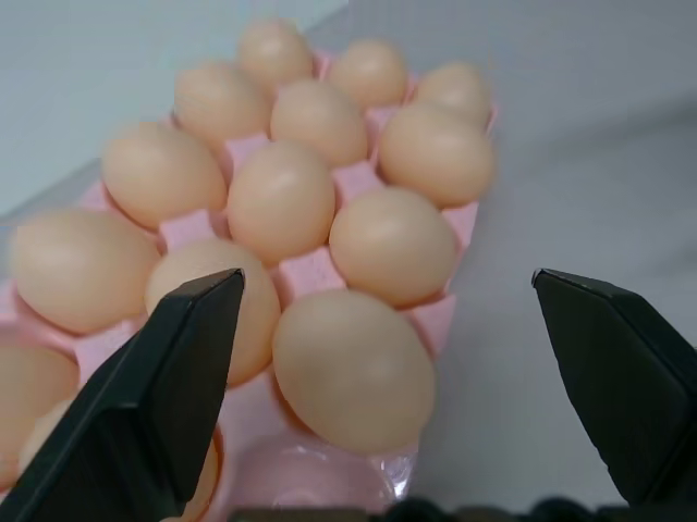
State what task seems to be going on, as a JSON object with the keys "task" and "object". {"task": "picking eggs from or placing eggs into a carton", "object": "egg"}
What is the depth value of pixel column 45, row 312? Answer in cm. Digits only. 12.7
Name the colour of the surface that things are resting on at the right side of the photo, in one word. Grey
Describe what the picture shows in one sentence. Two black gripper fingers are open above a pink carton of light brown eggs, which has an empty cup at its near corner and sits on a pale grey surface.
